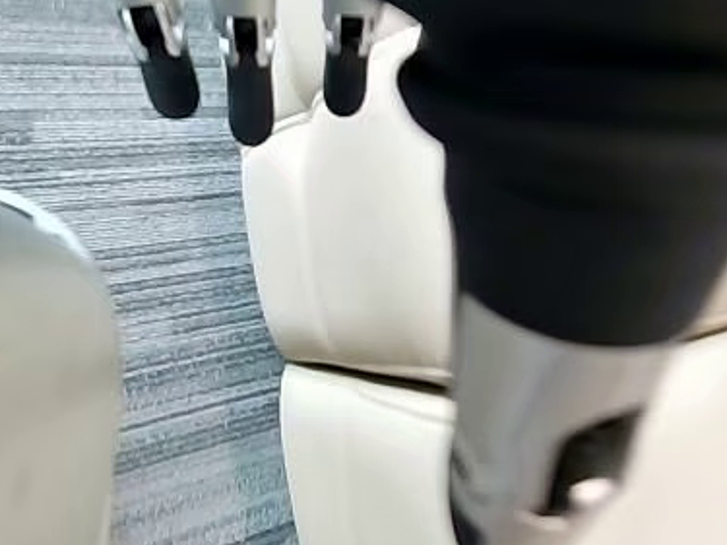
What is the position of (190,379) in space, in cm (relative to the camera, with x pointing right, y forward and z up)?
(-18.1, 61.1, -11.0)

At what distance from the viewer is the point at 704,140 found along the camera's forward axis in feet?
0.181

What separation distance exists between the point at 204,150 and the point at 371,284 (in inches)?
13.35

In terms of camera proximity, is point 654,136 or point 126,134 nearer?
point 654,136

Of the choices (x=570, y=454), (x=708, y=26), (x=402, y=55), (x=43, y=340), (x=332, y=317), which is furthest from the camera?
(x=332, y=317)

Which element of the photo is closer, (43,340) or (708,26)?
(708,26)

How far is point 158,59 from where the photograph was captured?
0.140 metres

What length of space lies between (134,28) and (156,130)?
512mm

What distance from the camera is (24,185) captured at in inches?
21.36

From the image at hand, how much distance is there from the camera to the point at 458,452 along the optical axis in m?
0.087

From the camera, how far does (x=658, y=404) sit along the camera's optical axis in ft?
1.147

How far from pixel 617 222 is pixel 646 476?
32.8cm

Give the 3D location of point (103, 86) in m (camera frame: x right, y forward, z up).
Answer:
(-0.271, 0.583, 0.195)

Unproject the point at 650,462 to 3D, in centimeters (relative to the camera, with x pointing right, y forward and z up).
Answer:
(15.4, 34.1, -10.1)

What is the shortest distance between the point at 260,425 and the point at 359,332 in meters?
0.291

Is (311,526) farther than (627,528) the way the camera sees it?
Yes

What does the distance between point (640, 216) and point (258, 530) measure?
0.656 meters

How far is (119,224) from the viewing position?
58.3 cm

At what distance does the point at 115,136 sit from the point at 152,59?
0.499 metres

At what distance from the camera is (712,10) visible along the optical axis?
0.050m

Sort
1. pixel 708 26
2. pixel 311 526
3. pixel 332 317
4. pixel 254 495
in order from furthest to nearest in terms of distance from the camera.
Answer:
pixel 254 495
pixel 311 526
pixel 332 317
pixel 708 26

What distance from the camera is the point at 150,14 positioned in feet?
0.423

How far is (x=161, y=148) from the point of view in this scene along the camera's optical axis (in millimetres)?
608
